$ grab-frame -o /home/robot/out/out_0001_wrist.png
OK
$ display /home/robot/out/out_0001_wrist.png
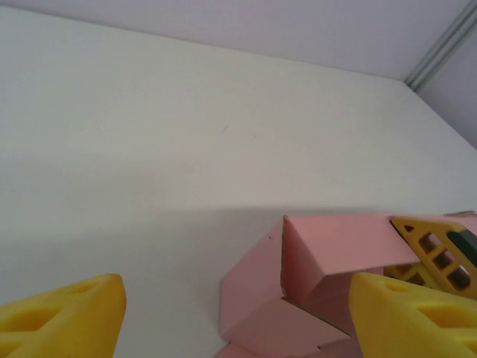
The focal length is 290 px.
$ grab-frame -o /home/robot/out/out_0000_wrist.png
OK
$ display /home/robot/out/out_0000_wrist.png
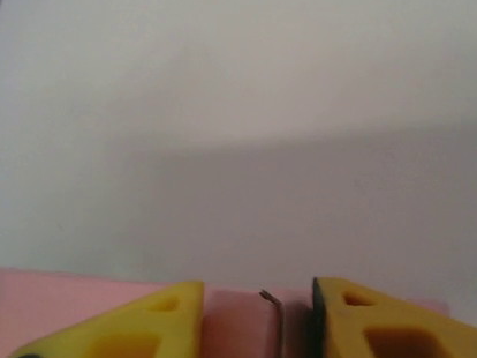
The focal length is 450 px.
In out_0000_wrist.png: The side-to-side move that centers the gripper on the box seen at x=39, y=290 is seven centimetres to the left.
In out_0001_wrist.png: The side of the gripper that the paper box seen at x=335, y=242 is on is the right.
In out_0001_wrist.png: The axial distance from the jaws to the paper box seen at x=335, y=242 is six centimetres.
